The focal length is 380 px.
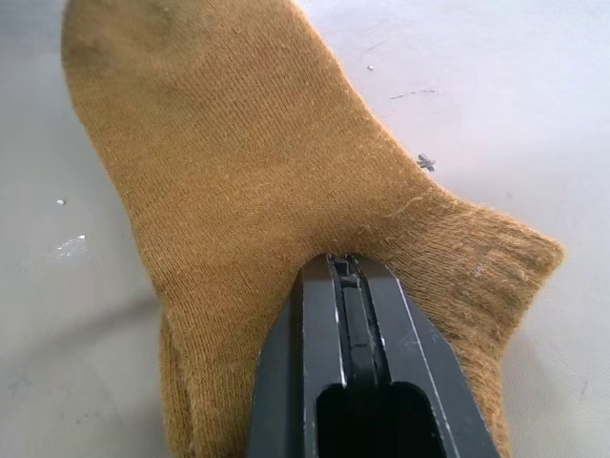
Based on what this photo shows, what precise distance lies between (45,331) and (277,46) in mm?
106

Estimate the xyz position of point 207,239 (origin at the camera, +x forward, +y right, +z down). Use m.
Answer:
(0.094, -0.023, 0.003)

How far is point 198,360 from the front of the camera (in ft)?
0.27

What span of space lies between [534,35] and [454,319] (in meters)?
0.15

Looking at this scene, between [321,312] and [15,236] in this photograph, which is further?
[15,236]

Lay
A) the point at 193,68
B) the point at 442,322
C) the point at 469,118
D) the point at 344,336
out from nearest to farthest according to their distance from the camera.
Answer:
1. the point at 344,336
2. the point at 442,322
3. the point at 193,68
4. the point at 469,118

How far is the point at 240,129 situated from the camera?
4.22 inches

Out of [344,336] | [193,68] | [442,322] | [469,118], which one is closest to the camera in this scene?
[344,336]

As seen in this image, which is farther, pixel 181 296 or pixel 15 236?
pixel 15 236

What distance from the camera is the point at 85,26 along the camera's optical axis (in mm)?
119

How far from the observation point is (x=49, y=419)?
0.09 meters

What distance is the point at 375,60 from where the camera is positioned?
0.16 metres

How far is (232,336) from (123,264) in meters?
0.05

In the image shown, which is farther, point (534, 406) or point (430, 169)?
point (430, 169)

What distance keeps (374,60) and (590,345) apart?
126 millimetres

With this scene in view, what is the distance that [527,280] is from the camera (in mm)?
84

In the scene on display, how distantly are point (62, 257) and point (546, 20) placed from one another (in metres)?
0.22

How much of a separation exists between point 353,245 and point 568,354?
62mm

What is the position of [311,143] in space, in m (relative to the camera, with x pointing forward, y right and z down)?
(0.106, 0.003, -0.024)

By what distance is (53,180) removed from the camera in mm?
127

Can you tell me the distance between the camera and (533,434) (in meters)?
0.09

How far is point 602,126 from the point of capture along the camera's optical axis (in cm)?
14.0

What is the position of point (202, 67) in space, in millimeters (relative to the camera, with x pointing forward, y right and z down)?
(112, -29, -48)
